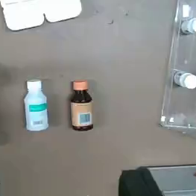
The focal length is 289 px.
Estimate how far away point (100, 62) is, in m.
0.601
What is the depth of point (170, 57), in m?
0.602
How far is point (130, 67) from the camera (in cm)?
60.4
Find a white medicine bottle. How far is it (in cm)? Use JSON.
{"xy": [34, 105], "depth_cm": 57.1}
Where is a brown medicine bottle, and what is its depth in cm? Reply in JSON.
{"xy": [80, 105], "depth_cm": 57.5}
